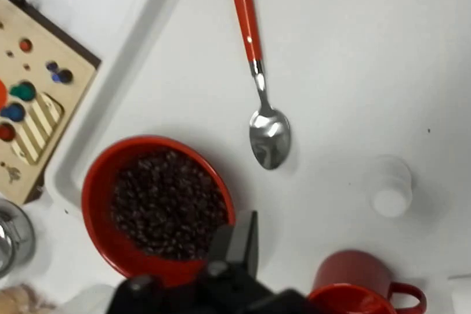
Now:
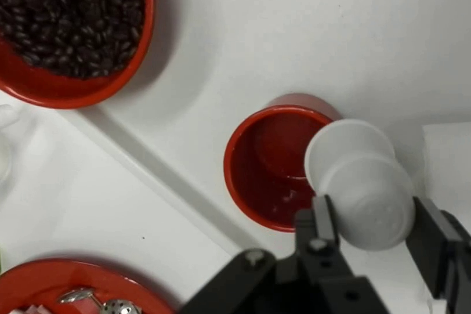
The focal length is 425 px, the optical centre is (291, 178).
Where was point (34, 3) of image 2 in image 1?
[149, 215]
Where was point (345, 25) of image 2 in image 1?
[374, 210]
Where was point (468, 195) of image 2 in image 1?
out of view
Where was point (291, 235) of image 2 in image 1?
out of view
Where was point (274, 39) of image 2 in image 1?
[321, 222]
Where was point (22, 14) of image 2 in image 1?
[142, 224]
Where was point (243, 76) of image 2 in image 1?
[300, 249]
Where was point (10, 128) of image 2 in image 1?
hidden
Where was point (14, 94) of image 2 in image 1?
hidden
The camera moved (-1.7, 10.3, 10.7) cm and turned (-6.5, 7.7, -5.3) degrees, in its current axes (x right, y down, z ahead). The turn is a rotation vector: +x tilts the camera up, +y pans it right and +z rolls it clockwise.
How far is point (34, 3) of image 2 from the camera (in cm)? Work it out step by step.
Match in image 1: (149, 215)
Lens distortion: small
With the camera's turn undone = (149, 215) rotated by (6.5, -7.7, 5.3) degrees = (82, 151)
Shift in y = 151 - 3 = 148 px
Pixels from centre = 151 - 178 = -27 px
Depth = (focal length * move down - pixels from centre * move ahead) / shift = (425 * 10.3 - (-27) * 10.7) / 148 = (4377.5 - (-288.9)) / 148 = 4666.4 / 148 = 31.5 cm
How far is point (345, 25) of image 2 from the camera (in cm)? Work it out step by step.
Match in image 1: (374, 210)
Lens distortion: small
With the camera's turn undone = (374, 210) rotated by (6.5, -7.7, 5.3) degrees = (315, 166)
Shift in y = 166 - 25 = 141 px
Pixels from centre = 166 - 178 = -12 px
Depth = (focal length * move down - pixels from centre * move ahead) / shift = (425 * 10.3 - (-12) * 10.7) / 141 = (4377.5 - (-128.4)) / 141 = 4505.9 / 141 = 32.0 cm
